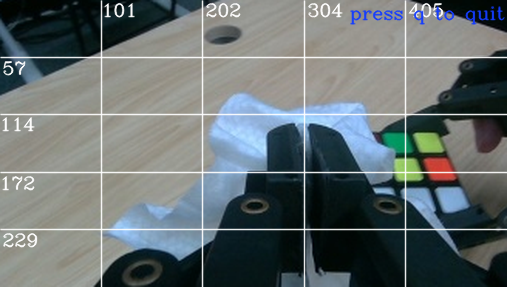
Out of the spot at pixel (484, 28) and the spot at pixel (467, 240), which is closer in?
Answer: From the camera's viewpoint, the closer of the spot at pixel (484, 28) and the spot at pixel (467, 240) is the spot at pixel (467, 240).
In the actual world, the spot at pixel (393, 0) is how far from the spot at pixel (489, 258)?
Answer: The spot at pixel (489, 258) lies at a distance from the spot at pixel (393, 0) of about 394mm.
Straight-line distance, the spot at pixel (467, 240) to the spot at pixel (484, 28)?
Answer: Measured in 3D, the distance from the spot at pixel (467, 240) to the spot at pixel (484, 28) is 382mm.
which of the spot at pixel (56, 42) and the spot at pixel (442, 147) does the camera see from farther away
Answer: Of the spot at pixel (56, 42) and the spot at pixel (442, 147), the one sitting further away is the spot at pixel (56, 42).
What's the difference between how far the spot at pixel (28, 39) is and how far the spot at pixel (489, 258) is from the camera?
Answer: The depth gap between the spot at pixel (489, 258) and the farther spot at pixel (28, 39) is 1494mm.
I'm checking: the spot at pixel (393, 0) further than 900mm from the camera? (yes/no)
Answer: No.
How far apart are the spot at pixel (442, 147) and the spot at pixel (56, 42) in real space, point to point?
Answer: Measured in 3D, the distance from the spot at pixel (442, 147) to the spot at pixel (56, 42) is 1903mm.
